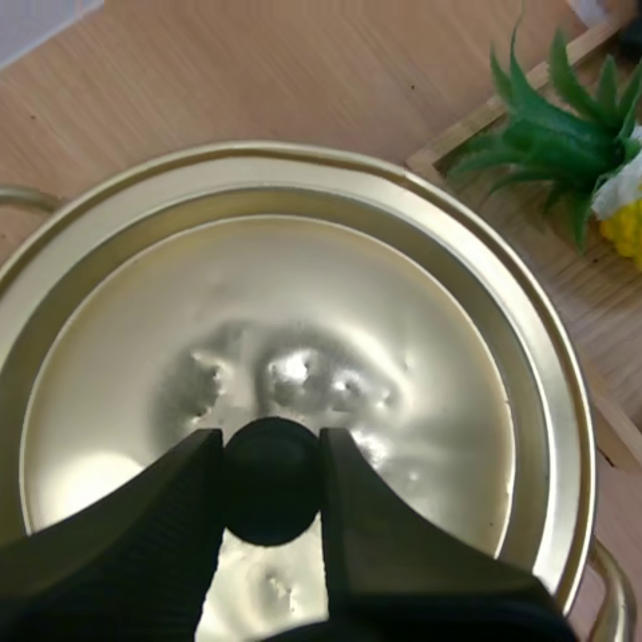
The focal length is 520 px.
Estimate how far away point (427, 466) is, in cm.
14.6
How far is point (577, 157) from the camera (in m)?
0.18
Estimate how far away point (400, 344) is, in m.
0.15
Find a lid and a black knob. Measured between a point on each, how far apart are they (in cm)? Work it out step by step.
Lid: pixel (292, 321), depth ≈ 14.7 cm
Black knob: pixel (270, 484), depth ≈ 11.5 cm
Offset across the image ≈ 3.6 cm
Depth offset = 14.7 - 11.5 = 3.2 cm
Straight-line distance = √(offset across the image² + depth offset²) = √(3.6² + 3.2²) = 4.8 cm
